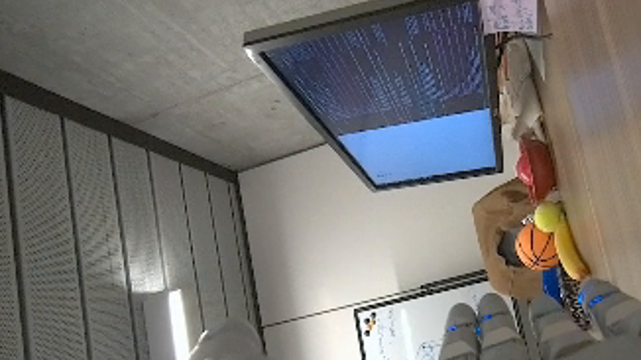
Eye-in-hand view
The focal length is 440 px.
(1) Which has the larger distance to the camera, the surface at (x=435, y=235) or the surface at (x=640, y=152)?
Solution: The surface at (x=435, y=235) is farther.
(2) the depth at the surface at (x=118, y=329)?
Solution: 1.75 meters or so.
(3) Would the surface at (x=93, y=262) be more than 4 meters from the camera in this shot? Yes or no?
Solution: no
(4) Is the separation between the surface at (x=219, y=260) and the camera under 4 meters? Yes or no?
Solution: yes
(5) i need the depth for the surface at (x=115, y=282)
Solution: 1.82 meters from the camera.
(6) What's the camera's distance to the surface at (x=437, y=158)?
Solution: It's roughly 1.05 meters from the lens.
